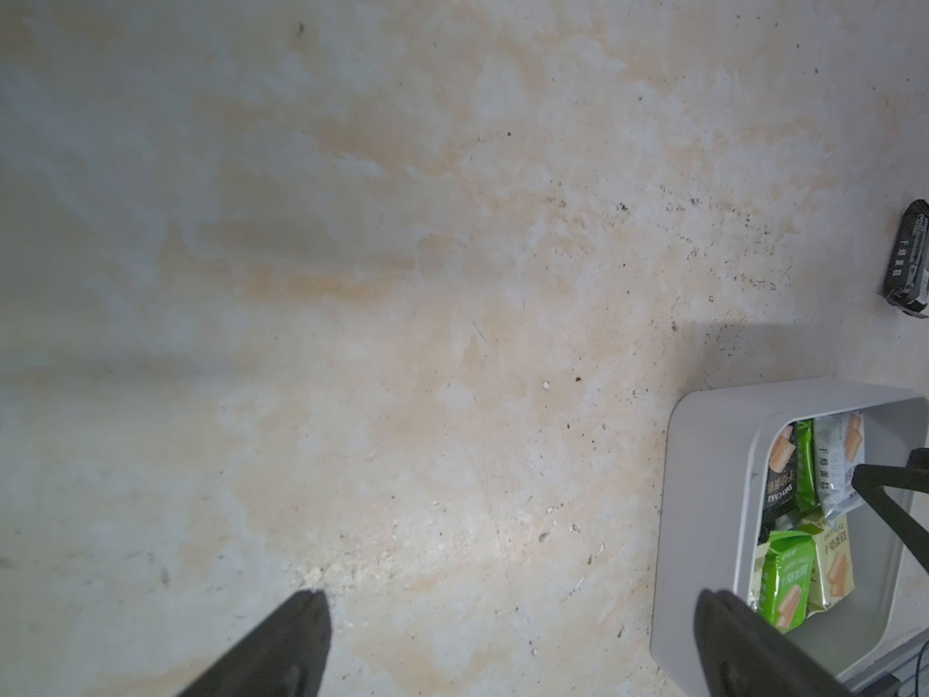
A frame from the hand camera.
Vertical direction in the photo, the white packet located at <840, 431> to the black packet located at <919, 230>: up.
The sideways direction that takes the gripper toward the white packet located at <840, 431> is right.
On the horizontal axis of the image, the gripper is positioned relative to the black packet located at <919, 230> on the left.
